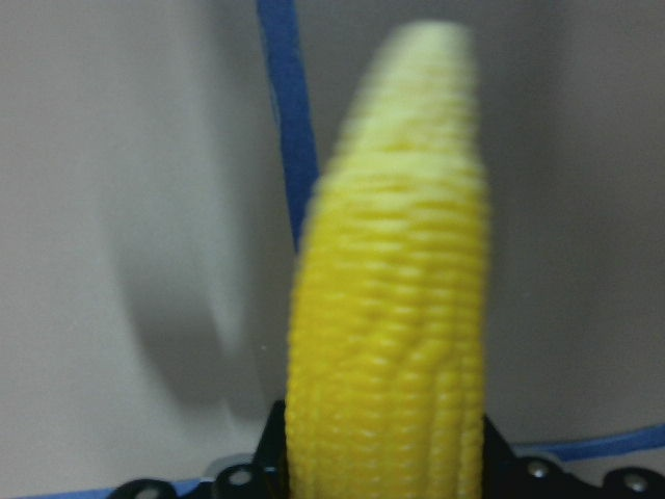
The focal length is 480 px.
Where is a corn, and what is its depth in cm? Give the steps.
Pixel: (384, 394)
Opposite edges: (300, 258), (486, 263)
Size in pixels = sqrt((486 - 300)^2 + (263 - 258)^2) = 186 px
Physical size: about 4.7 cm
Depth = focal length * physical size / size in pixels = 480 * 4.7 / 186 = 12.1 cm
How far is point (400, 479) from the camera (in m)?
0.11
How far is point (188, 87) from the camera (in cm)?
13.3
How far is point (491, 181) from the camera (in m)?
0.14
